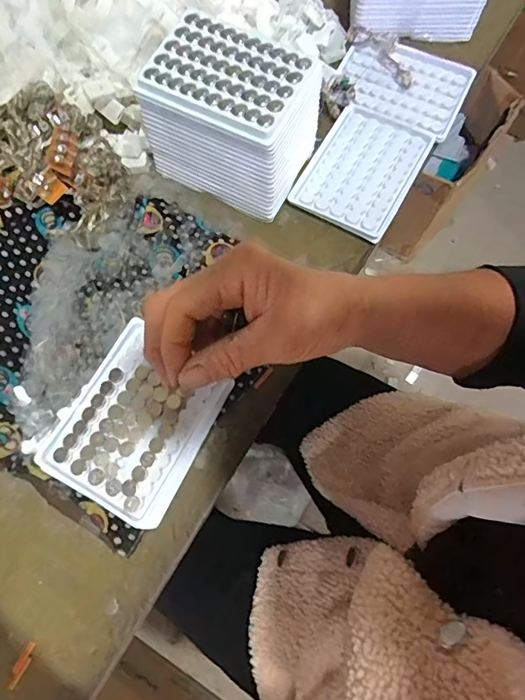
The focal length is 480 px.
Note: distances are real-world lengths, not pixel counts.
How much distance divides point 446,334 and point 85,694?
1.160 ft

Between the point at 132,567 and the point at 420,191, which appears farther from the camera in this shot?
the point at 420,191

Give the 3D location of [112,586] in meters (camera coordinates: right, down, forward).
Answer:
(-0.113, 0.177, 0.362)

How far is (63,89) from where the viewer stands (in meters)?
0.433

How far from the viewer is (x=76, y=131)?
0.414 metres

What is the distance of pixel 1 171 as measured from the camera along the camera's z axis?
40.5 centimetres

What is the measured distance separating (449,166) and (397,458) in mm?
890

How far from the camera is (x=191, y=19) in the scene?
39.2cm

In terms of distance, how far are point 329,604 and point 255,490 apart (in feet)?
1.663

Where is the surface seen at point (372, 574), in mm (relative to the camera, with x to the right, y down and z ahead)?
(66, 136, 293)

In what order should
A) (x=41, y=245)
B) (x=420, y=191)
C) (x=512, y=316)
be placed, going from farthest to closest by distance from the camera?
(x=420, y=191), (x=41, y=245), (x=512, y=316)

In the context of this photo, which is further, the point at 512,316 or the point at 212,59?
the point at 212,59

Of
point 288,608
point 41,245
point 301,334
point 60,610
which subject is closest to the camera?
point 301,334

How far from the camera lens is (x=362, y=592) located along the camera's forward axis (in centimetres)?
28.8

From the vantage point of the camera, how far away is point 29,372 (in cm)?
40.0

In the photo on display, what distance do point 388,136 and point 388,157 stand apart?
0.077ft

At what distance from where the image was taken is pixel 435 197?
0.959 m

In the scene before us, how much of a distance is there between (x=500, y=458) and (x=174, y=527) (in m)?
0.241

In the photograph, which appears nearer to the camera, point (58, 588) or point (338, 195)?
point (58, 588)

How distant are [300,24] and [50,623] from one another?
0.596 metres

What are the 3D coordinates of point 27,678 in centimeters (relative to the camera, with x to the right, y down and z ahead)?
(-16.8, 23.5, 34.6)

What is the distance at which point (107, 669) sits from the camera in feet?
1.140

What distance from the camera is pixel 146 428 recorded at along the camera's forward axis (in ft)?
1.165
